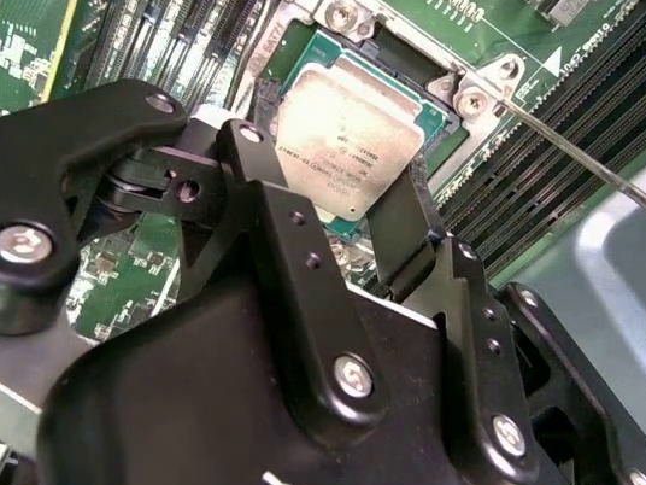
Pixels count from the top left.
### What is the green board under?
The black gripper

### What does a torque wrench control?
How tightly a fastener is turned

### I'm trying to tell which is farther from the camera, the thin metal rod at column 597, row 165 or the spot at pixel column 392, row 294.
the spot at pixel column 392, row 294

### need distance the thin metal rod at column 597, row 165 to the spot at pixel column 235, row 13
3.9 in

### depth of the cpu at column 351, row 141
5.7 in

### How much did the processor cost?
The photo can't tell me its price.

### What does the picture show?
A black robotic gripper with several fingers reaches toward a computer processor on a green circuit board.

